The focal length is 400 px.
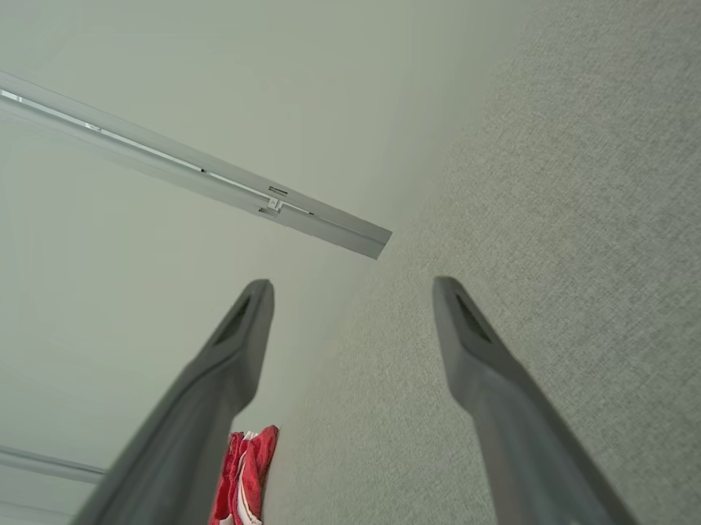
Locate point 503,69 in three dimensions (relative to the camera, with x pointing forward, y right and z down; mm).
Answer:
(354, 135, -169)

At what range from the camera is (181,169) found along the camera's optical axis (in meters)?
0.71

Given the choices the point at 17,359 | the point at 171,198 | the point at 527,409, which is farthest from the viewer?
the point at 17,359

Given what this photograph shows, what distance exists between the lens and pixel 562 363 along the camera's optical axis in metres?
0.19

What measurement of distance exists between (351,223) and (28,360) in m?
0.85

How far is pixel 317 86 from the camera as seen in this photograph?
0.66 meters

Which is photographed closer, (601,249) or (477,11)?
(601,249)

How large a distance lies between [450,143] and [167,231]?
23.20 inches

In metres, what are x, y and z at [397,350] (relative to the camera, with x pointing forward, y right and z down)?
(0.336, 0.038, 0.074)

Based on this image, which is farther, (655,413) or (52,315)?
(52,315)

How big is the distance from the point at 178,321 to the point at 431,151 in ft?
2.14

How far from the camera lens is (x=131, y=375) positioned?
0.97 m

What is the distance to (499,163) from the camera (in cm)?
29.5

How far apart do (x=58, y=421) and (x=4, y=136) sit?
2.561 feet

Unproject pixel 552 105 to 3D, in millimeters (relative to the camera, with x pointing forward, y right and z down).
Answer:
(263, 131, -102)

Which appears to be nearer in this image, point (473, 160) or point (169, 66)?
point (473, 160)

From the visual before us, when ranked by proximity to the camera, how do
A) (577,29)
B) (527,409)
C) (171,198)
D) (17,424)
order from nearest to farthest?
1. (527,409)
2. (577,29)
3. (171,198)
4. (17,424)

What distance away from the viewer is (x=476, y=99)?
0.40 metres

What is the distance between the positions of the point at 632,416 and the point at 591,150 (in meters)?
0.14

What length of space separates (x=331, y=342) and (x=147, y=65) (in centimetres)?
52.8

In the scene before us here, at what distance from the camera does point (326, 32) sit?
617mm

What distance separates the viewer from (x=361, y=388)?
1.234ft

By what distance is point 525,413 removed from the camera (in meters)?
0.07
